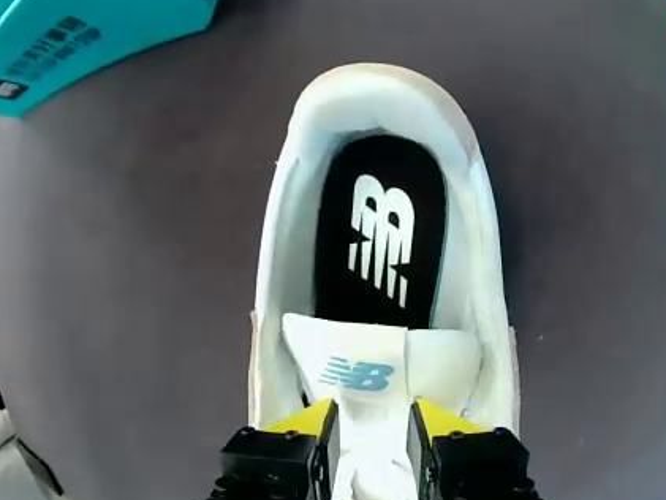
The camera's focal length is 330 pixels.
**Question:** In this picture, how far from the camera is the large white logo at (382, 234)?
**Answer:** 15 cm

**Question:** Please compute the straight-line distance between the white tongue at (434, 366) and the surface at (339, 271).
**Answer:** 7 cm

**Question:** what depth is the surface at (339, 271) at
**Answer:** 15 cm

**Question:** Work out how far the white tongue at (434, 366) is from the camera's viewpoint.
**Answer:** 10 cm

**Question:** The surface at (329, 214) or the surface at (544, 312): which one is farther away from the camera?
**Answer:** the surface at (544, 312)

